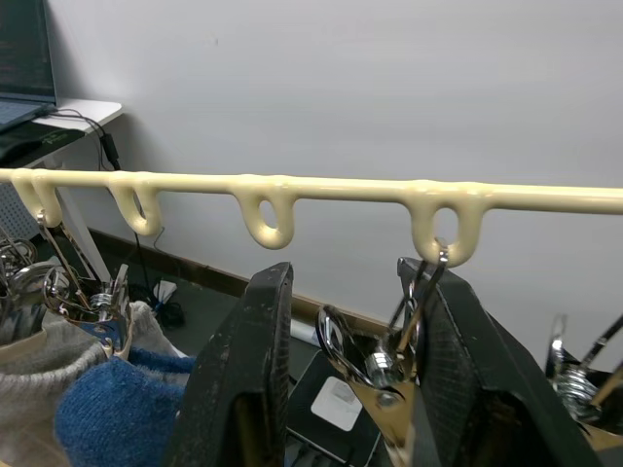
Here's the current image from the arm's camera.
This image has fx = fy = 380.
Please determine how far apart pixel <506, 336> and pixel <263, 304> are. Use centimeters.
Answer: Roughly 4.6 cm in a straight line.
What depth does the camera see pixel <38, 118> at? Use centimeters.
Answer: Depth: 91.9 cm.
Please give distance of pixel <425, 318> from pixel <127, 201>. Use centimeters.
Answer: 8.3 cm
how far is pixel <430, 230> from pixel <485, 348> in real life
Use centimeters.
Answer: About 2.9 cm apart.
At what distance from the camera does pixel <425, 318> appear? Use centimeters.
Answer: Somewhere near 8.4 cm.
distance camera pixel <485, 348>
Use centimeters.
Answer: The camera is 6.6 cm from pixel <485, 348>.
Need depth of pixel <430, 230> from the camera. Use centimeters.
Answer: Close to 8.5 cm.
